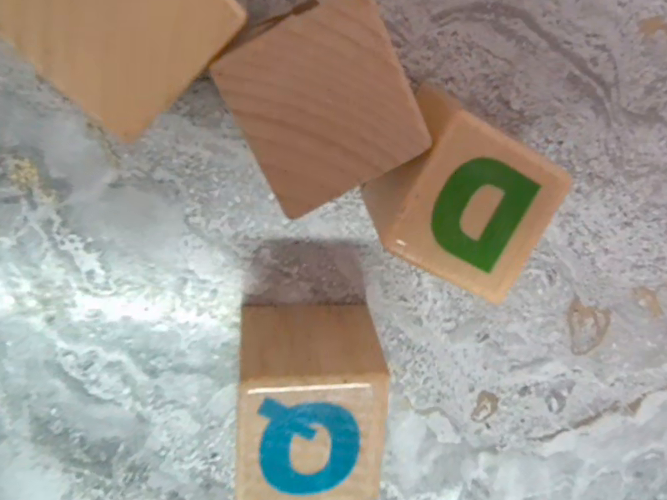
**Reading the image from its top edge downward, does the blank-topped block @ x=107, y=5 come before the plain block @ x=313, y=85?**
yes

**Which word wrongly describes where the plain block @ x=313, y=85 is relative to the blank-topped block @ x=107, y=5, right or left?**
left

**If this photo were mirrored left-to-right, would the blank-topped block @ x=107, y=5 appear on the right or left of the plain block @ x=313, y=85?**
right

